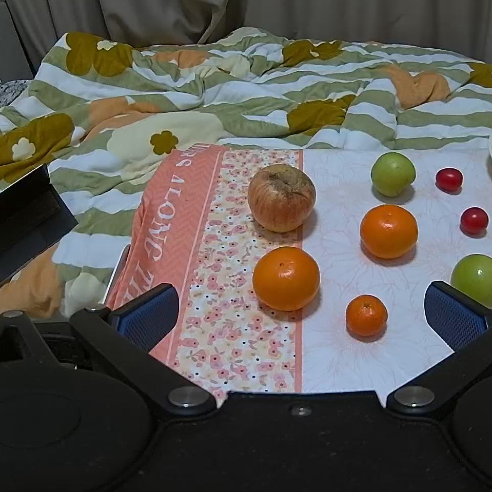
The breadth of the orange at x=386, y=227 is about 5.8 centimeters.
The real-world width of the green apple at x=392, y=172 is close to 5.2 centimeters.
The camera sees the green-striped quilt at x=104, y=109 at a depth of 93.2 centimeters.
